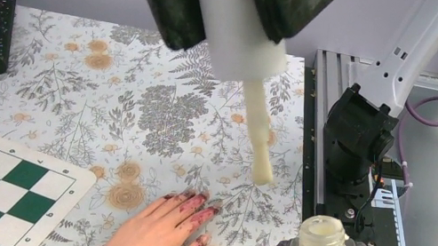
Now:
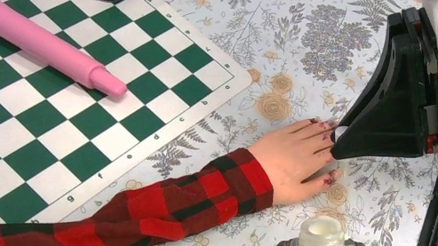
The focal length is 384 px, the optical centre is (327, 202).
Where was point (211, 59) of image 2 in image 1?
[46, 170]
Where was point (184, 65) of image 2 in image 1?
[16, 184]
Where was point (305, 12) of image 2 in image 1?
[135, 98]
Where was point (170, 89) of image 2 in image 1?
[6, 213]
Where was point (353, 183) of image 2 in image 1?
[224, 241]
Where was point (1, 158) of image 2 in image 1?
out of view
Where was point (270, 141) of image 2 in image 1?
[127, 231]
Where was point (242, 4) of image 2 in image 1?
[68, 108]
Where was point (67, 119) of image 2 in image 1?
out of view
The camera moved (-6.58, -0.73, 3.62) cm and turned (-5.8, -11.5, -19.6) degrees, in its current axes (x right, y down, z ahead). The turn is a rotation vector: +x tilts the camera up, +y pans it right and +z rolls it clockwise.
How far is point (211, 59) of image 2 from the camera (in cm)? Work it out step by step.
In image 1: (46, 170)
Lens distortion: too large to triangulate
Estimated depth ≈ 50.5 cm
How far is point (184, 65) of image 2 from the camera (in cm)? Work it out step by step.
In image 1: (16, 184)
Lens distortion: too large to triangulate
Estimated depth ≈ 49.2 cm
